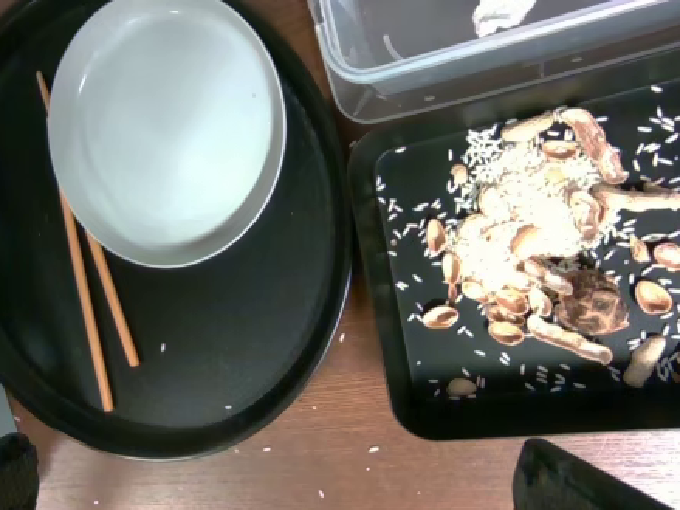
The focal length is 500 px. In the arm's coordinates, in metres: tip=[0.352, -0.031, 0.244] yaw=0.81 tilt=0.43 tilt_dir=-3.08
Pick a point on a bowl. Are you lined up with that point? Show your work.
Bowl: at (164, 123)
Going straight down, the gripper lands at: (394, 280)
Error right in the image ≈ -0.166 m
Error up in the image ≈ 0.107 m
Image right, in the arm's axes = (cos(yaw), sin(yaw)) = (cos(0.81), sin(0.81)) = (0.689, 0.724)
Image up, in the arm's axes = (-sin(yaw), cos(yaw)) = (-0.724, 0.689)
Move = error right × image right + error up × image up = -0.166 × (0.689, 0.724) + 0.107 × (-0.724, 0.689) = (-0.192, -0.046) m
Goal = tip + move = (0.352, -0.031) + (-0.192, -0.046) = (0.160, -0.077) m
Length of the move = √((-0.192)² + (-0.046)²) = 0.197 m
Lined up (within 0.02 m)? 0.197 ≥ 0.02, so no
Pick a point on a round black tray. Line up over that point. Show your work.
Round black tray: at (240, 312)
Going straight down, the gripper lands at: (394, 280)
Error right in the image ≈ -0.108 m
Error up in the image ≈ -0.029 m
Image right, in the arm's axes = (cos(yaw), sin(yaw)) = (cos(0.81), sin(0.81)) = (0.689, 0.724)
Image up, in the arm's axes = (-sin(yaw), cos(yaw)) = (-0.724, 0.689)
Move = error right × image right + error up × image up = -0.108 × (0.689, 0.724) + (-0.029) × (-0.724, 0.689) = (-0.053, -0.098) m
Goal = tip + move = (0.352, -0.031) + (-0.053, -0.098) = (0.299, -0.129) m
Length of the move = √((-0.053)² + (-0.098)²) = 0.111 m
Lined up before the move (within 0.02 m)? 0.111 ≥ 0.02, so no
